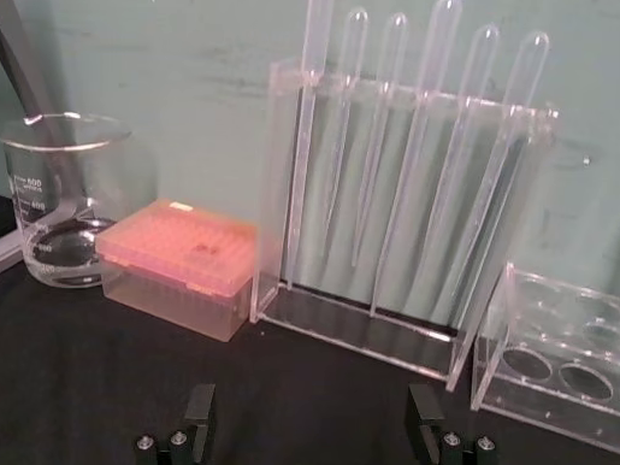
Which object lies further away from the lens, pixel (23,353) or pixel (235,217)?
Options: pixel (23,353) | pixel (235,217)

pixel (235,217)

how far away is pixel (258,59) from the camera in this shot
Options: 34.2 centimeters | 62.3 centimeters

34.2 centimeters

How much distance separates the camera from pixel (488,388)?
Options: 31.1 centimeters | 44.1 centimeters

31.1 centimeters

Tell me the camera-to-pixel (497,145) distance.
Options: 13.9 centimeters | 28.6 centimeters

28.6 centimeters

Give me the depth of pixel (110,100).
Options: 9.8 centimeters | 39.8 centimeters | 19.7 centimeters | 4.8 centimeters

39.8 centimeters

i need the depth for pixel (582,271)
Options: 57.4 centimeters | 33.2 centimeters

33.2 centimeters

